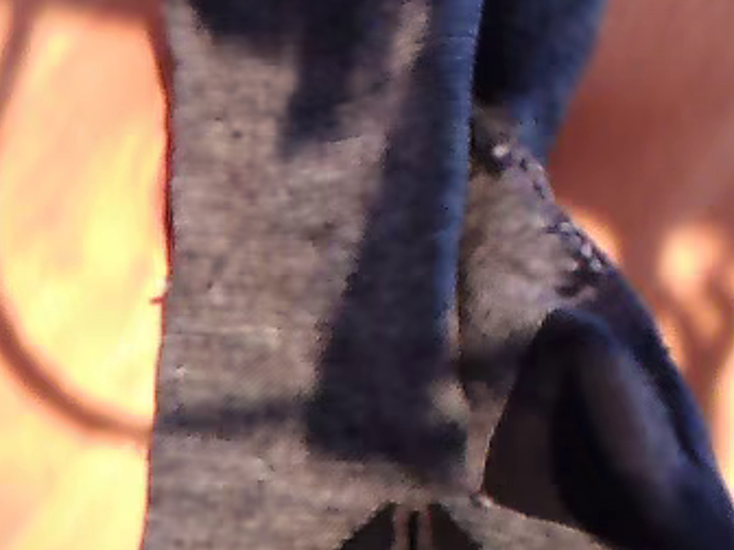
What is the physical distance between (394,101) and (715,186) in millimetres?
57

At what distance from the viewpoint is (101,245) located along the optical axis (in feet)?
0.462

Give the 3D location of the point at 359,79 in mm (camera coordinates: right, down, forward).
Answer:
(-1, -27, 139)

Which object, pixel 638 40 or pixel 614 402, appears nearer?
pixel 614 402

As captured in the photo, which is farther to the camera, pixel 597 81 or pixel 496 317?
pixel 597 81

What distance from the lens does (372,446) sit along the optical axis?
0.130 metres

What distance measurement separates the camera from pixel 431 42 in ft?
0.440

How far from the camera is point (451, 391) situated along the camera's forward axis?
130mm

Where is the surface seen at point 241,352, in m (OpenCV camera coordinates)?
(-0.017, 0.011, 0.134)

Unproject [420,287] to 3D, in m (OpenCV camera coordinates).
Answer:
(0.007, 0.002, 0.131)

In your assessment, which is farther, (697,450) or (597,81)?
(597,81)

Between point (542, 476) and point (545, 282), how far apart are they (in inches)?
1.04

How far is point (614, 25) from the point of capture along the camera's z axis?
164 mm

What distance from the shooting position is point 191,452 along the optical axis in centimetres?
13.1

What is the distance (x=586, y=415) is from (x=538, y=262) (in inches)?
0.86

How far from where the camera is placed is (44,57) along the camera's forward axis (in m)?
0.148

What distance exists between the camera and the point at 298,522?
12.8 cm

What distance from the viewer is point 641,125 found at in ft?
0.522

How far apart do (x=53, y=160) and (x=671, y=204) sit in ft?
0.307

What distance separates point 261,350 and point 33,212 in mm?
38
